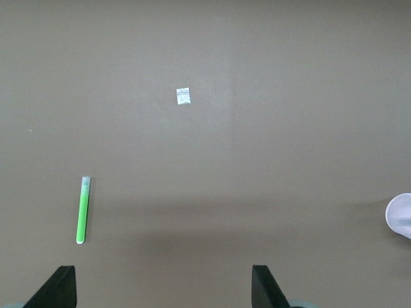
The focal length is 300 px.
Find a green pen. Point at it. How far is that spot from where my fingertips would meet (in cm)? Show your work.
Where the fingertips would meet: at (164, 271), depth ≈ 16.4 cm
Green pen: at (82, 210), depth ≈ 58.1 cm
Forward = object depth - fingertip depth = 58.1 - 16.4 = 41.7 cm
Right of the fingertips ≈ -18.6 cm
Down from the fingertips ≈ 3.9 cm
Total distance = √(forward² + right² + down²) = √(41.7² + (-18.6)² + 3.9²) = 45.8 cm
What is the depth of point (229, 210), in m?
0.580
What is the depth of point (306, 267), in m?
0.583
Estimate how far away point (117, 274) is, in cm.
59.4
